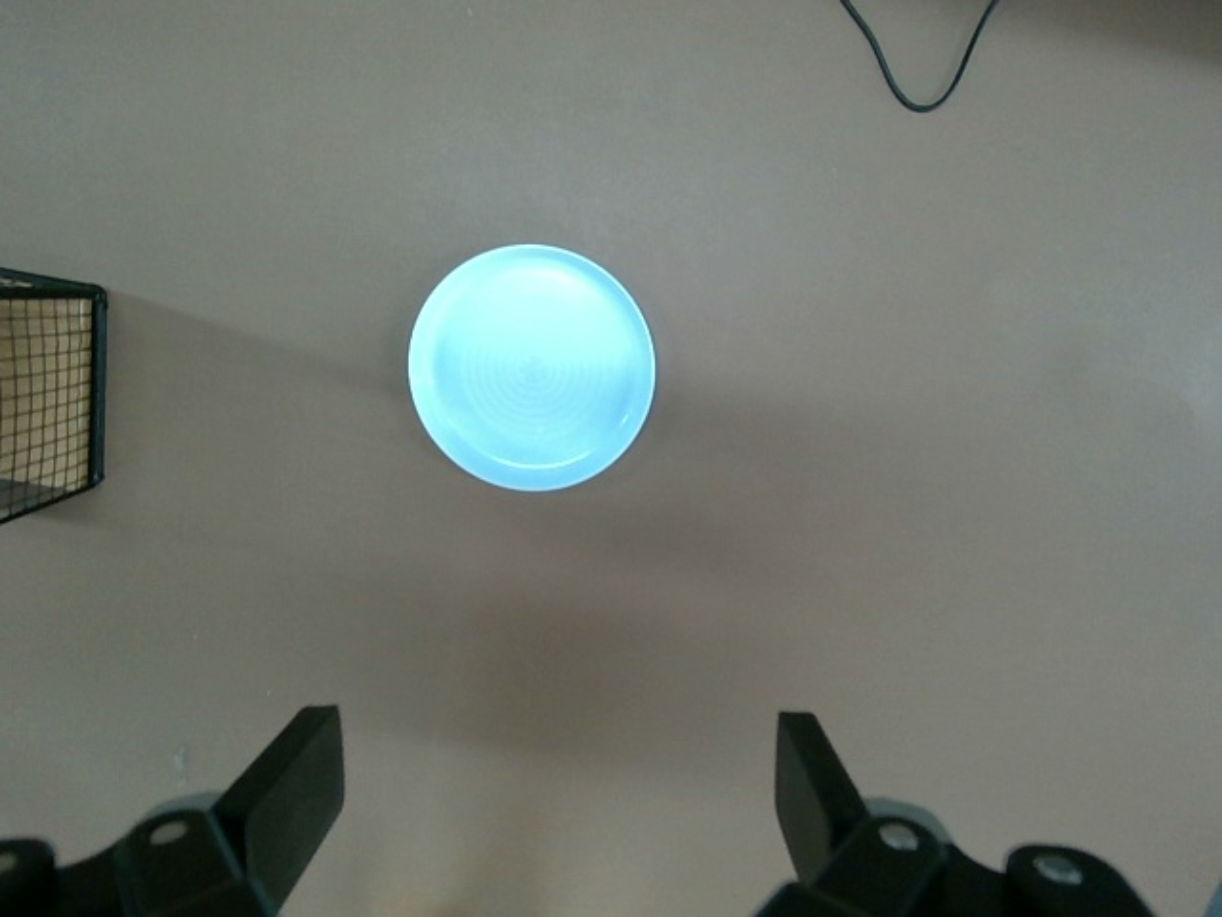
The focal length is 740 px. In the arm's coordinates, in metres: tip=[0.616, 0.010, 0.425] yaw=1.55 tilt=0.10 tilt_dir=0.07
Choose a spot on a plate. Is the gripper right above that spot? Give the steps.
Plate: at (531, 344)
Spot straight below the gripper: (591, 421)
Gap right in the picture: about -0.044 m
Gap up in the picture: about 0.060 m
Picture right, in the arm's axes = (cos(yaw), sin(yaw)) = (cos(1.55), sin(1.55)) = (0.021, 1.000)
Picture up, in the arm's axes = (-sin(yaw), cos(yaw)) = (-1.000, 0.021)
Move = gap right * picture right + gap up * picture up = -0.044 * (0.021, 1.000) + 0.060 * (-1.000, 0.021) = (-0.061, -0.043) m
Goal = tip + move = (0.616, 0.010) + (-0.061, -0.043) = (0.555, -0.033) m
Length of the move = sqrt((-0.061)^2 + (-0.043)^2) = 0.075 m
Lined up (within 0.02 m)? 0.075 >= 0.02, so no
